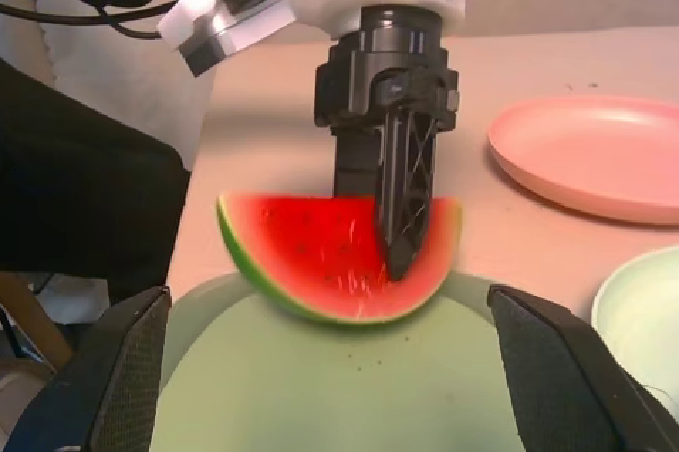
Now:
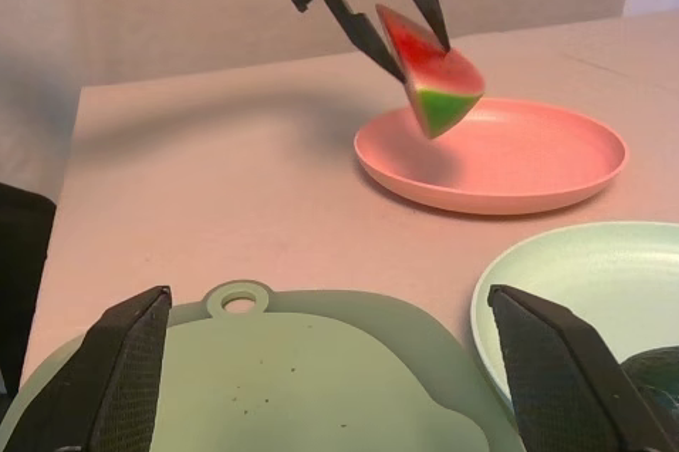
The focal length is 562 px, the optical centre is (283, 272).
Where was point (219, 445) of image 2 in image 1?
[334, 395]
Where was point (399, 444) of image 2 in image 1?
[501, 423]
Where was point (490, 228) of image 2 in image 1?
[619, 234]
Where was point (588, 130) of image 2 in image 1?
out of view
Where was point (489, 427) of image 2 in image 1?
hidden
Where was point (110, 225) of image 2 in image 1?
[243, 182]
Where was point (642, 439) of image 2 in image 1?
on the gripper
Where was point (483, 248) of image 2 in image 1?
[608, 253]
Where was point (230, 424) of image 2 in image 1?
[345, 378]
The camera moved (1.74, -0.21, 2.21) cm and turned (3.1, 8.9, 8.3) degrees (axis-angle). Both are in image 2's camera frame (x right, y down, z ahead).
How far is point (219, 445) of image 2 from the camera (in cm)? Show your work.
Same point in image 1: (334, 395)
Lens distortion: small
With the camera's turn undone = (334, 395) rotated by (-3.1, -8.9, -8.3) degrees = (266, 424)
Shift in x = 266 - 219 = 47 px
Pixels from centre = 266 - 283 = -17 px
Depth = (focal length · move right - pixels from centre · move ahead) / shift = (562 · 1.74 - (-17) · 2.21) / 47 = (977.88 - (-37.57)) / 47 = 1015.45 / 47 = 21.6 cm
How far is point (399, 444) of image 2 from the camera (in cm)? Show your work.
Same point in image 1: (501, 423)
Lens distortion: small
With the camera's turn undone = (501, 423) rotated by (-3.1, -8.9, -8.3) degrees = (429, 422)
Shift in x = 429 - 399 = 30 px
Pixels from centre = 429 - 283 = 146 px
Depth = (focal length · move right - pixels from centre · move ahead) / shift = (562 · 1.74 - 146 · 2.21) / 30 = (977.88 - 322.66) / 30 = 655.22 / 30 = 21.8 cm
